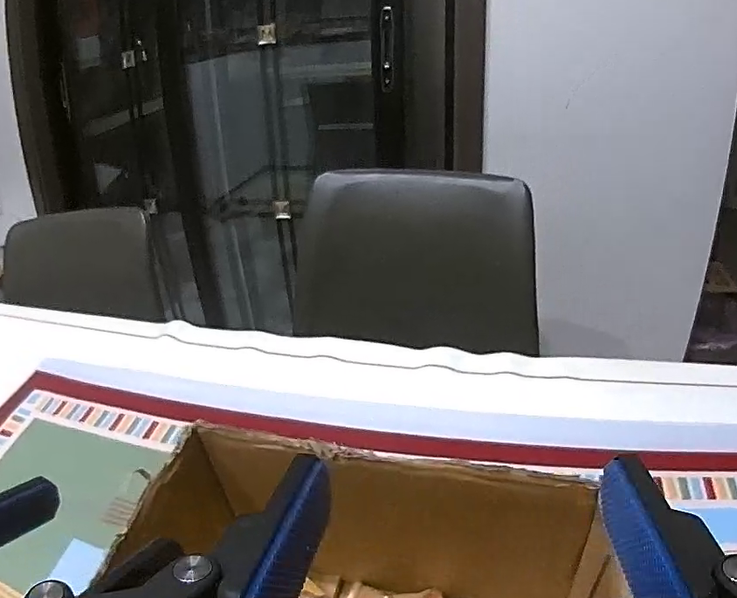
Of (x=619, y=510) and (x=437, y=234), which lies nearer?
(x=619, y=510)

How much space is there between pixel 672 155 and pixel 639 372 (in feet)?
2.556

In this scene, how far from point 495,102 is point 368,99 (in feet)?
1.159

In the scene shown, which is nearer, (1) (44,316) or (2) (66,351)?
(2) (66,351)

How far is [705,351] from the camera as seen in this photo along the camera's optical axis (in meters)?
1.334

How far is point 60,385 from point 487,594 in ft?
1.812

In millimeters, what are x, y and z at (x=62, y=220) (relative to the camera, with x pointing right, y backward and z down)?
(-530, -810, -134)

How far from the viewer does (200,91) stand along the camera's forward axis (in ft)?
4.726

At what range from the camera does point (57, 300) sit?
0.810m

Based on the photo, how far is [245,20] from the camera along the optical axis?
4.246 feet

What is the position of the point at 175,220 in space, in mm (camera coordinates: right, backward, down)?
(-658, -1724, -262)

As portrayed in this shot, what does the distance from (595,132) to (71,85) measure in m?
1.687

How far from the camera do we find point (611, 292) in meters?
1.265

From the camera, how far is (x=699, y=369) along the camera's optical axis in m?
0.512

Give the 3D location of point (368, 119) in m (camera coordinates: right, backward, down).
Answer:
(-0.010, -1.349, -0.465)

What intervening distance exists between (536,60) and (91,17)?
1412mm

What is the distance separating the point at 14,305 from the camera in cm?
79.8

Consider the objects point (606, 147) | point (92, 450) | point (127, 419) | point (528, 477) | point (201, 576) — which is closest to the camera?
point (201, 576)

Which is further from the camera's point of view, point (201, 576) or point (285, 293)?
point (285, 293)

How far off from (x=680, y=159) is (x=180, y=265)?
1.591 metres

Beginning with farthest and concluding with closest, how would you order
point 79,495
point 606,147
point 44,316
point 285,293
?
point 285,293, point 606,147, point 44,316, point 79,495

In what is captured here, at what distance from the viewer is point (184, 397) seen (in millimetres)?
555

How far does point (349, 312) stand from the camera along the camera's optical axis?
2.824ft
